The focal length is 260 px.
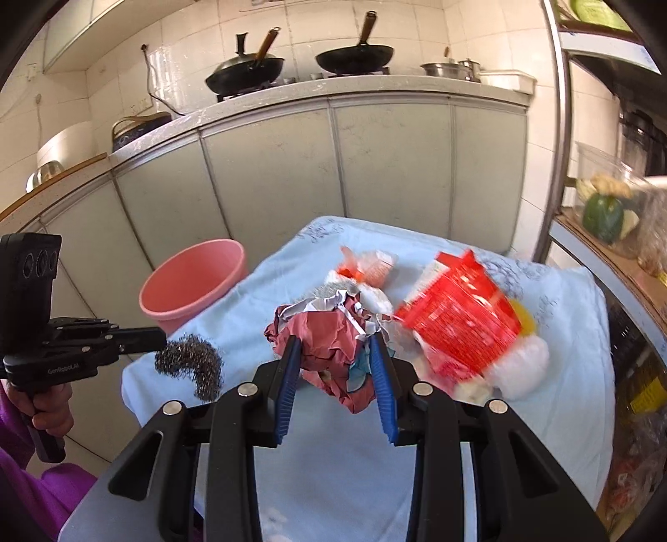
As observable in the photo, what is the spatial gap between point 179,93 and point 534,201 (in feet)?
5.64

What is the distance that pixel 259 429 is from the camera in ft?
0.21

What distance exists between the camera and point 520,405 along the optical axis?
6.60 inches

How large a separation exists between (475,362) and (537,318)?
0.468 feet

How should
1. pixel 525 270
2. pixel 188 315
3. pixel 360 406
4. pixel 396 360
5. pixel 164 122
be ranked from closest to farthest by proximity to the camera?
pixel 396 360, pixel 360 406, pixel 525 270, pixel 188 315, pixel 164 122

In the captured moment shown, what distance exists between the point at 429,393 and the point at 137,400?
12.14 inches

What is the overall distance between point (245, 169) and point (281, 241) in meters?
0.27

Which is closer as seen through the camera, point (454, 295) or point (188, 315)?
point (454, 295)

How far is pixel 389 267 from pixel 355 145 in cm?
54.3

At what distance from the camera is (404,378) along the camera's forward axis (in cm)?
8.7

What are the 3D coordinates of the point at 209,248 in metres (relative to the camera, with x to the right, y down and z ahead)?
(-0.265, -0.057, 0.495)

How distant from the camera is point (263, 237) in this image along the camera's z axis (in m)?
0.84

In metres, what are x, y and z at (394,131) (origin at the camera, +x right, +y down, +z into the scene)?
(0.183, -0.438, 0.678)

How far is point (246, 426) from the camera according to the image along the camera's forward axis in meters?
0.06

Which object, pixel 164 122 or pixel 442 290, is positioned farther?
pixel 164 122

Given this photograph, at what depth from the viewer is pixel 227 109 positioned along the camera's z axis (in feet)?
1.85

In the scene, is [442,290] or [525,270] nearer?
[442,290]

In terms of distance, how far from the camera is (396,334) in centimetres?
22.8

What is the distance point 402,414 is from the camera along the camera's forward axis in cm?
7.0

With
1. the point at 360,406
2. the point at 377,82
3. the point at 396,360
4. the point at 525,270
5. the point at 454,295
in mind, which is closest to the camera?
the point at 396,360

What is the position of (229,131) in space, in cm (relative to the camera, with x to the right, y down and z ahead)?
(-30.5, -41.6, 61.7)

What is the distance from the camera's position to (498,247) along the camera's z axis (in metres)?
1.00

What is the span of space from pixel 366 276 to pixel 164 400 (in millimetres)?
277
